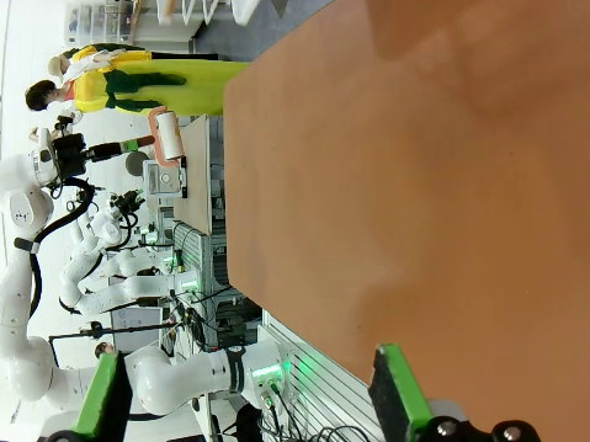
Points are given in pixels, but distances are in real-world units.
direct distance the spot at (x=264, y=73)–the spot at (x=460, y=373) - 817 millimeters
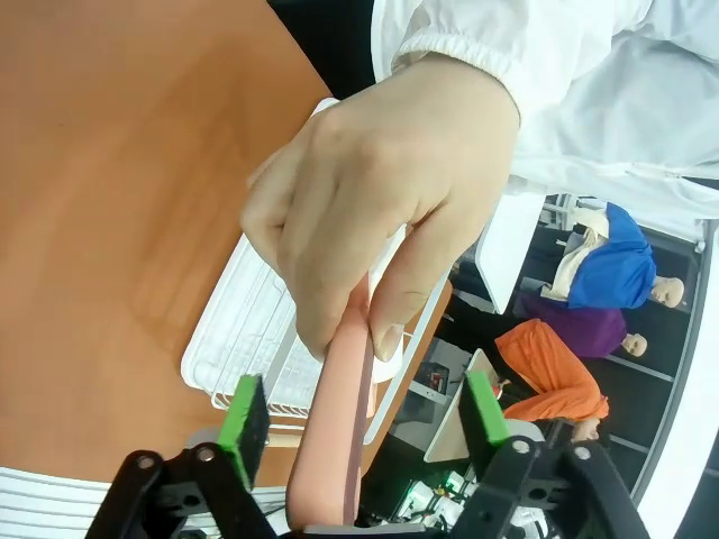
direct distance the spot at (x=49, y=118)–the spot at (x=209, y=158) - 183 millimeters
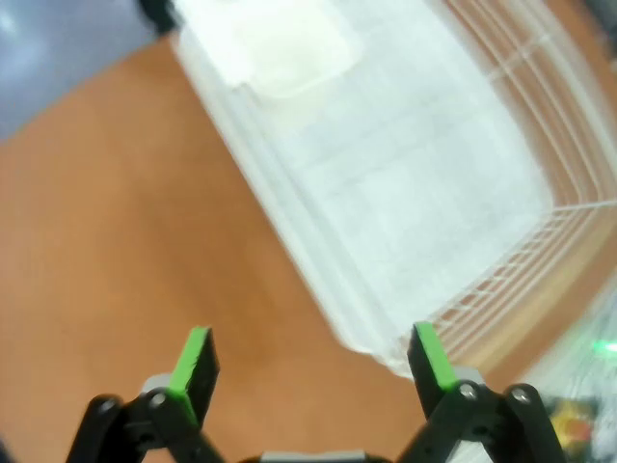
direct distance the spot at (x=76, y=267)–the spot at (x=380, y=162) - 340 millimeters
